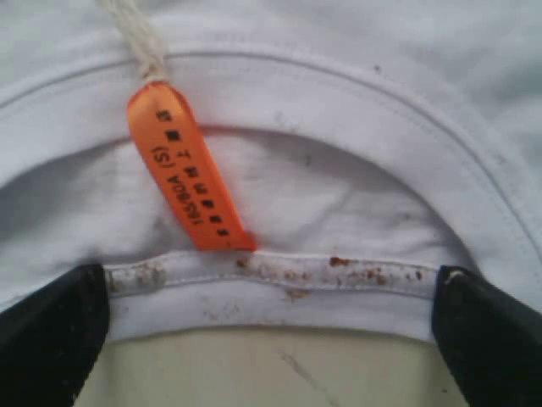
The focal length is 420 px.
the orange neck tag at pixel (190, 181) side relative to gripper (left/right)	Left
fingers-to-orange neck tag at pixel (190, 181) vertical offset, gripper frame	3.9cm up
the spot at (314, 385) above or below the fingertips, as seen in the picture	Below
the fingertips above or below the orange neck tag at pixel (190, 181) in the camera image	Below
